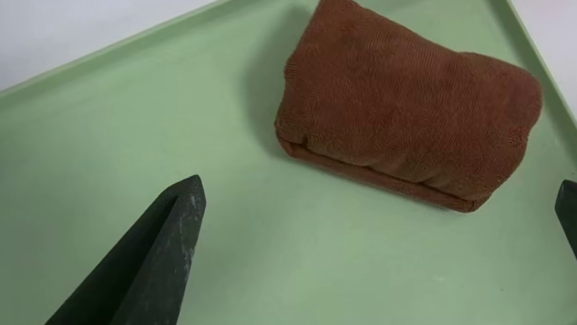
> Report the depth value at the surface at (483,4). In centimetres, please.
30.0 centimeters
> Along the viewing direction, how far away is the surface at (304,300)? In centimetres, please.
26.0 centimeters
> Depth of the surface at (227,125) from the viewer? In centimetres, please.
27.9 centimeters
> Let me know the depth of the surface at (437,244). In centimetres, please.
26.8 centimeters
